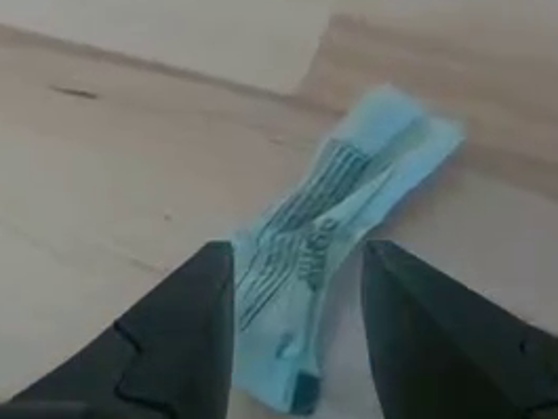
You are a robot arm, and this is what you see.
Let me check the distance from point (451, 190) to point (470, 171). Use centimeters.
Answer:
Best guess: 0.5cm.
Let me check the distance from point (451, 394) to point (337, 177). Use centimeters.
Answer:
Best guess: 5.2cm.
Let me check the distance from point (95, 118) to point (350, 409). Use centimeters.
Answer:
Best guess: 8.2cm.
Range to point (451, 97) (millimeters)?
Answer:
Estimated at 134mm.
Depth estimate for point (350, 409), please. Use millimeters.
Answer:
About 115mm from the camera.
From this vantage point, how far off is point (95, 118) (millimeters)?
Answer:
It's roughly 149mm from the lens.
